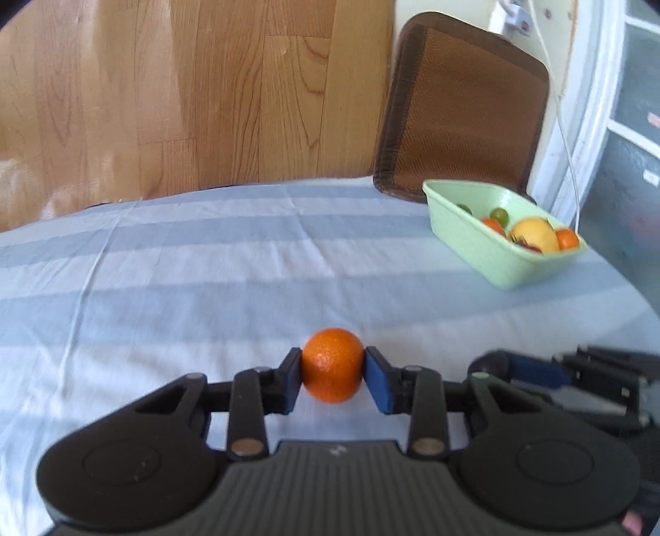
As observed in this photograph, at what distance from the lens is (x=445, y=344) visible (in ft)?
0.690

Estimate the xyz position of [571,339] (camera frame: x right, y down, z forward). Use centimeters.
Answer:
(22.2, 5.3, 22.6)

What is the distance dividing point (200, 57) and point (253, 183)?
21.0 cm

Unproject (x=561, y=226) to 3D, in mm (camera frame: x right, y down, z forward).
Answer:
(288, -74, 314)

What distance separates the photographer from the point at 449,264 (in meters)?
0.296

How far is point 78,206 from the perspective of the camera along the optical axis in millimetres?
325

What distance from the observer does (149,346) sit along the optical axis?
0.570ft

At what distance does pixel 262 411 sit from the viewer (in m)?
0.076

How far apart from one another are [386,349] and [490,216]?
29.3 cm

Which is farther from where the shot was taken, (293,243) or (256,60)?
(256,60)

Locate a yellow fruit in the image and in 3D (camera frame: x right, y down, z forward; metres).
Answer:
[534, 235], at (0.208, -0.052, 0.274)

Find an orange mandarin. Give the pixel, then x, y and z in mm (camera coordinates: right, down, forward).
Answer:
(333, 363), at (-2, 34, 130)

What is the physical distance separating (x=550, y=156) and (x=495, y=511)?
76.1 centimetres

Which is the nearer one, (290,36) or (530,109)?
(290,36)

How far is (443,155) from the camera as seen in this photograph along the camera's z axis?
0.478m

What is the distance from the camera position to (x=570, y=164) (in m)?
0.390

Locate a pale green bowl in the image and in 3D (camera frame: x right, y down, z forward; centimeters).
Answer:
[466,231], at (12.7, -5.2, 28.2)

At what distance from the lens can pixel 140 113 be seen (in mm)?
306

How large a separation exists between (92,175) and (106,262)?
0.215 meters

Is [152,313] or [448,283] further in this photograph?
[448,283]
